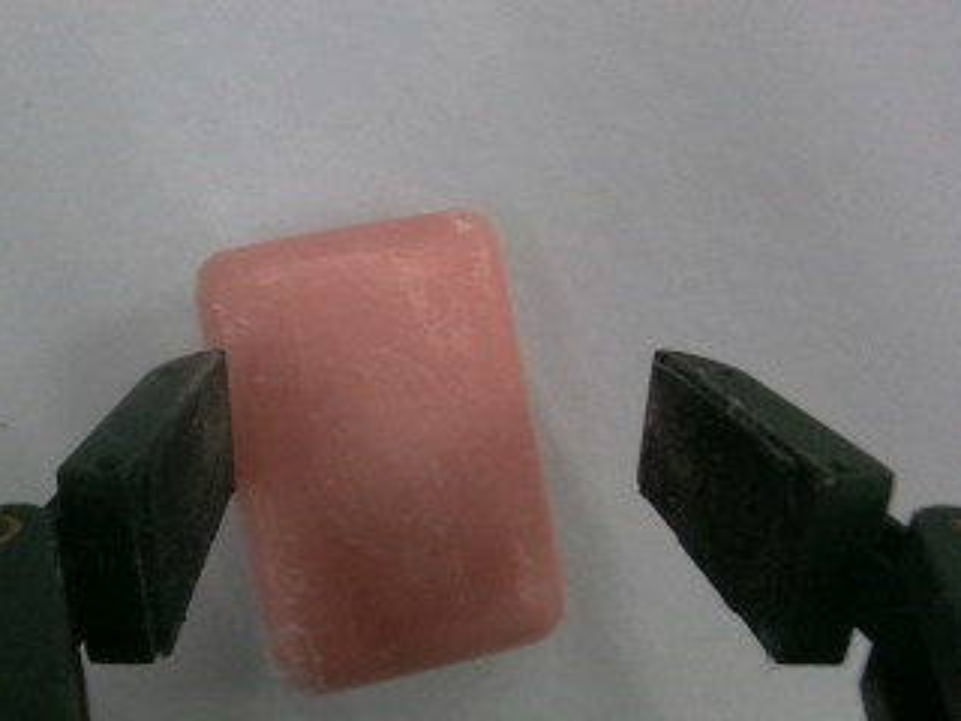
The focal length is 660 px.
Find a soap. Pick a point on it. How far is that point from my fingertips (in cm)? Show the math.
Where the fingertips would meet: at (438, 398), depth ≈ 11.2 cm
Soap: at (358, 313), depth ≈ 10.4 cm
Ahead = object depth - fingertip depth = 10.4 - 11.2 = -0.8 cm
Right of the fingertips ≈ -1.3 cm
Down from the fingertips ≈ -1.4 cm
Straight-line distance = sqrt(ahead^2 + right^2 + down^2) = sqrt((-0.8)^2 + (-1.3)^2 + (-1.4)^2) = 2.1 cm
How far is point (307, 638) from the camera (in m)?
0.103
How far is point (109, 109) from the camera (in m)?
0.129
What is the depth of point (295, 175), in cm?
13.2
